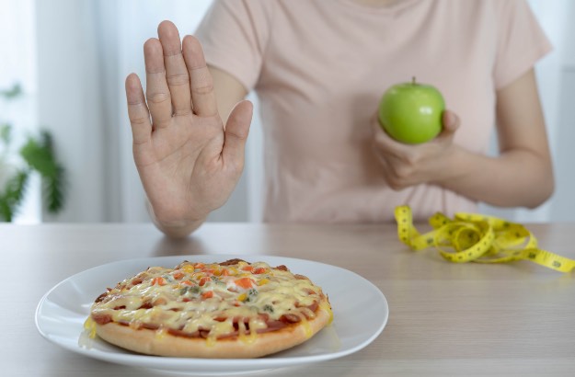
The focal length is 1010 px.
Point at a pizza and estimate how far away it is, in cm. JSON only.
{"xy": [210, 311], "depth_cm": 74.7}
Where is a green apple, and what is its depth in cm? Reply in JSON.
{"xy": [411, 112], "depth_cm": 120.5}
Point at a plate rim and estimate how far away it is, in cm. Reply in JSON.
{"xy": [208, 361], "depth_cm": 67.8}
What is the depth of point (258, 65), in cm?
133.0
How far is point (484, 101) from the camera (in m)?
1.356
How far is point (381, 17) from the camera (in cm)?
133.8
